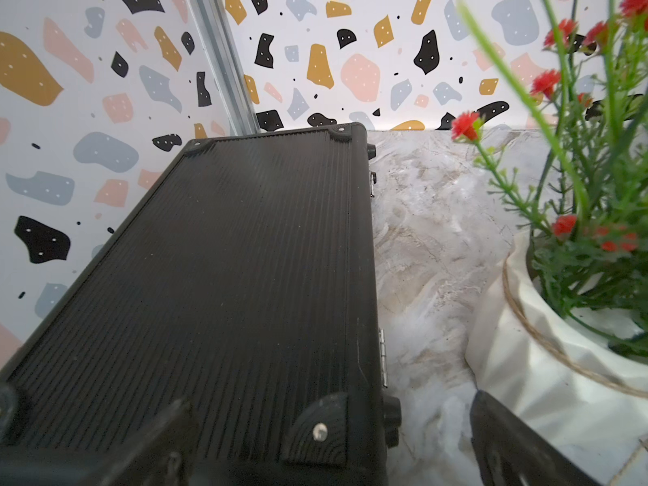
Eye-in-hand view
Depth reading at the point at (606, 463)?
Roughly 13.0 centimeters from the viewpoint.
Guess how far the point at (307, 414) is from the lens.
Somewhere near 10.8 centimeters.
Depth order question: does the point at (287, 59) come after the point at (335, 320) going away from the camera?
Yes.
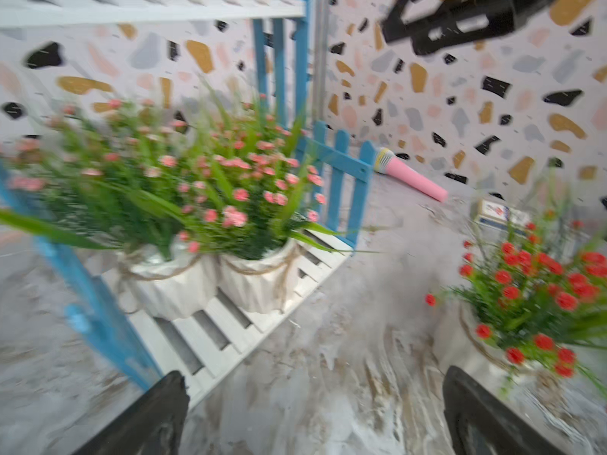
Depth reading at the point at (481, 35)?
Roughly 22.3 centimeters from the viewpoint.
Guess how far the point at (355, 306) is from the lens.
Somewhere near 32.7 centimeters.
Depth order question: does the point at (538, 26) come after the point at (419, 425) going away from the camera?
Yes.
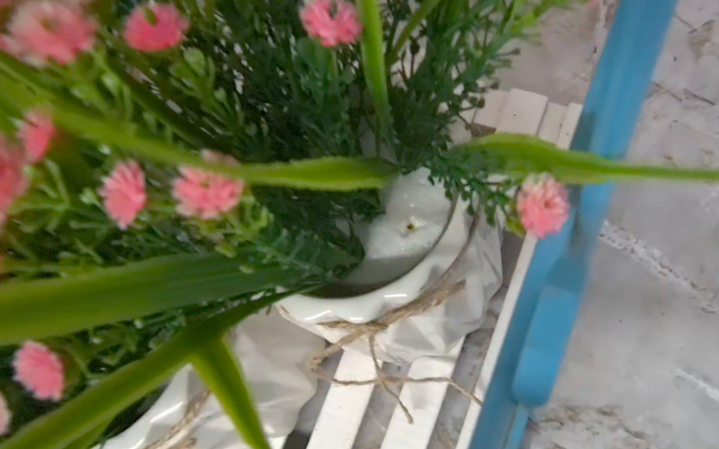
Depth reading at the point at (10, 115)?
Roughly 9.5 centimeters from the viewpoint.
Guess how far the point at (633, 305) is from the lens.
Somewhere near 20.9 centimeters.
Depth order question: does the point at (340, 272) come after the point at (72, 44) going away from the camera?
Yes.
